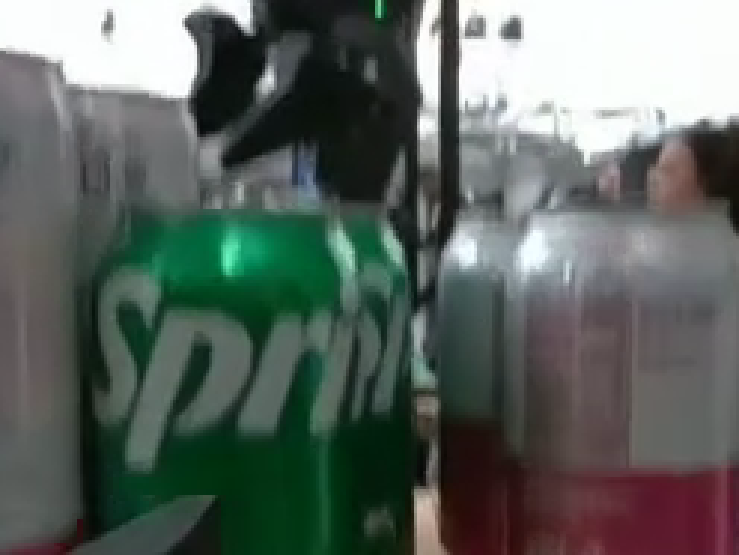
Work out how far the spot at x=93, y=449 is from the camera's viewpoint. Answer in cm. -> Approximately 23.1 cm.
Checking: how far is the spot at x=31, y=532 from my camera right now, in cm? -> Approximately 21.7 cm.
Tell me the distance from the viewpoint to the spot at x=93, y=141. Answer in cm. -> Approximately 26.2 cm.
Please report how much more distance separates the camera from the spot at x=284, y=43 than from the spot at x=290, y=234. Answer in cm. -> Approximately 29.6 cm.
